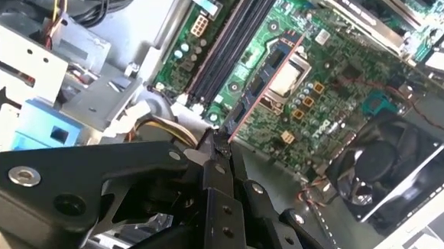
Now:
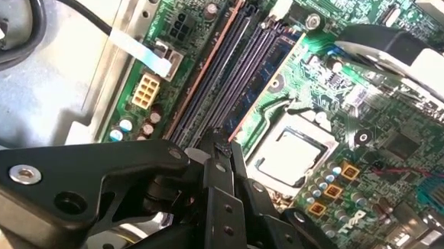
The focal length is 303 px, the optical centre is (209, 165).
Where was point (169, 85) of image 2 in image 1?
[212, 25]
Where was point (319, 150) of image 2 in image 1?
[299, 72]
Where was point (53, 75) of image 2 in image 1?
[141, 17]
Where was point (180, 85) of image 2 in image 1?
[218, 25]
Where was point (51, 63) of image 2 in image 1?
[140, 10]
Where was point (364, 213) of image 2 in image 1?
[329, 122]
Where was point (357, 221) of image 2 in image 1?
[324, 128]
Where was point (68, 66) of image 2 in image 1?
[150, 12]
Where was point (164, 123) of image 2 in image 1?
[208, 47]
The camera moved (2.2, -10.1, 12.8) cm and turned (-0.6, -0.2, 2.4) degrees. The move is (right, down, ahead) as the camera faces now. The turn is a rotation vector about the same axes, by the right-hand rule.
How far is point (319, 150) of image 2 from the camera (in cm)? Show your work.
Same point in image 1: (299, 72)
Lens distortion: small
Without the rotation = (299, 72) rotated by (0.6, 0.2, -2.4) degrees = (296, 65)
Disparity in y = 65 - 150 = -85 px
Pixels from centre = 65 - 165 = -100 px
Depth = (focal length * move down - pixels from centre * move ahead) / disparity = (303 * (-10.1) - (-100) * 12.8) / (-85) = (-3060.3 - (-1280)) / (-85) = -1780.3 / (-85) = 20.9 cm
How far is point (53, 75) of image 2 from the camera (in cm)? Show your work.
Same point in image 1: (141, 17)
Lens distortion: small
Without the rotation = (141, 17) rotated by (0.6, 0.2, -2.4) degrees = (136, 16)
Disparity in x = 136 - 53 = 83 px
Pixels from centre = 136 - 209 = -73 px
Depth = (focal length * move right - pixels from centre * move ahead) / disparity = (303 * 2.2 - (-73) * 12.8) / 83 = (666.6 - (-934.4)) / 83 = 1601 / 83 = 19.3 cm
